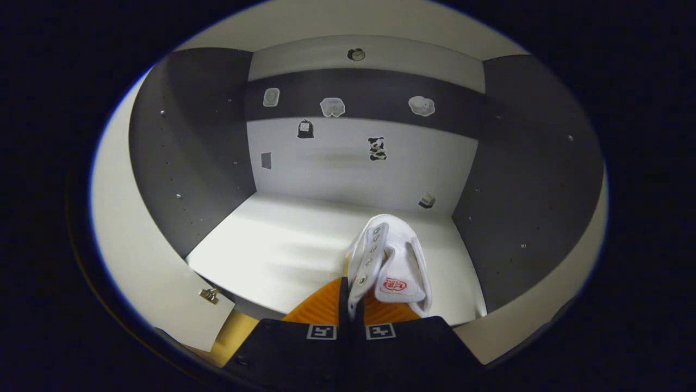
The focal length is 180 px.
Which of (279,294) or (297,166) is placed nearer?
(279,294)

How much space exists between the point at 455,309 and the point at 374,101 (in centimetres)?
39.6

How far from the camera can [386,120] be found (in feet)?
0.915

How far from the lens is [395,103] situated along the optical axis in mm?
258

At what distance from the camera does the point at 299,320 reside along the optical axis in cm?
7.2

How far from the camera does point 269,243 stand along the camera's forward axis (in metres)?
0.267

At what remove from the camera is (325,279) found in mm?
216

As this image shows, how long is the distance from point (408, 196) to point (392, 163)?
90mm

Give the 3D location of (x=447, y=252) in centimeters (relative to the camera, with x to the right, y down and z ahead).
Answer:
(17.6, 10.5, 26.3)

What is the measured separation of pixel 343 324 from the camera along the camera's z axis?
71 millimetres

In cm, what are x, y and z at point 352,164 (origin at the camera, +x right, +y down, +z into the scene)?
(0.7, -8.0, 34.0)

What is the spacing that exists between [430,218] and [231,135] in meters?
0.478

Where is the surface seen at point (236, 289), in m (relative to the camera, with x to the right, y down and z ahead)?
(-0.157, 0.141, 0.174)

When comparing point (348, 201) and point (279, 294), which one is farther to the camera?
point (348, 201)

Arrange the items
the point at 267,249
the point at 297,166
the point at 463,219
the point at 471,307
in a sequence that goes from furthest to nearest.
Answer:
the point at 297,166 > the point at 463,219 > the point at 267,249 > the point at 471,307

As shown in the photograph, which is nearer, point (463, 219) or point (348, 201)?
point (463, 219)

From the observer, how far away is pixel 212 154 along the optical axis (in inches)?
9.39

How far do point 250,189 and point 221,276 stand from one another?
265mm

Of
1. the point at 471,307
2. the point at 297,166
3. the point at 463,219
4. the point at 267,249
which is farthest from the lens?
the point at 297,166

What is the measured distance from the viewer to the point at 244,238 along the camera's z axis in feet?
0.879

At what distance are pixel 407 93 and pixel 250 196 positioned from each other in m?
0.436

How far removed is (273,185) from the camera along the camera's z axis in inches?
15.75

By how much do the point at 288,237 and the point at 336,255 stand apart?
0.094m
